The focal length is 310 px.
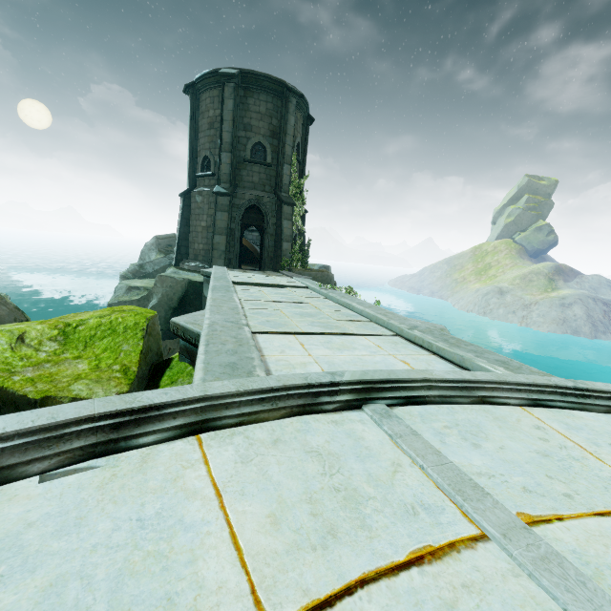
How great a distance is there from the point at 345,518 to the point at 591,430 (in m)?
2.66

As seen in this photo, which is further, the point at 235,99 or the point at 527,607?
the point at 235,99

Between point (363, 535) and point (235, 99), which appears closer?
point (363, 535)

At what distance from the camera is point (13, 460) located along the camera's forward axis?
5.47ft

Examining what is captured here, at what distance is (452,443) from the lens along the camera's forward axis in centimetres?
235

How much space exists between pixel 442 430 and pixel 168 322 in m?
13.7

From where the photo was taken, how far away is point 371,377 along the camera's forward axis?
3.00 meters

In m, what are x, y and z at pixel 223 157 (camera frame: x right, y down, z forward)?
(-4.20, -7.64, 15.72)

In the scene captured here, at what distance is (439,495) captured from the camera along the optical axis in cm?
181

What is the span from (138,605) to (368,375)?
232 cm

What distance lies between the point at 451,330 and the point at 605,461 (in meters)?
44.3

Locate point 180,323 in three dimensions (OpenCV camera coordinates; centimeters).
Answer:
(-186, 26, 455)

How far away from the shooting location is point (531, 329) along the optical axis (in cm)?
3566

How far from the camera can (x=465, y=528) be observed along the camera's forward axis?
5.25ft

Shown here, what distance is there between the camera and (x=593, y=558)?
150cm

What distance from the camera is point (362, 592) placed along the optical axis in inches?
49.1

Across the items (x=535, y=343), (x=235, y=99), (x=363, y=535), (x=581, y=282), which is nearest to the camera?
(x=363, y=535)

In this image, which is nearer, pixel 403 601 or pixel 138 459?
pixel 403 601

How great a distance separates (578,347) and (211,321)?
41.5 m

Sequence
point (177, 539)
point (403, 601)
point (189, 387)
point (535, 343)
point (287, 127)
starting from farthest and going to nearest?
point (535, 343) → point (287, 127) → point (189, 387) → point (177, 539) → point (403, 601)

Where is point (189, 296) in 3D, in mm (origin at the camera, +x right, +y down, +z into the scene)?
(-5271, -412, 13883)

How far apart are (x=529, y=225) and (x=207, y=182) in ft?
219

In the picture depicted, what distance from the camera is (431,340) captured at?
491cm
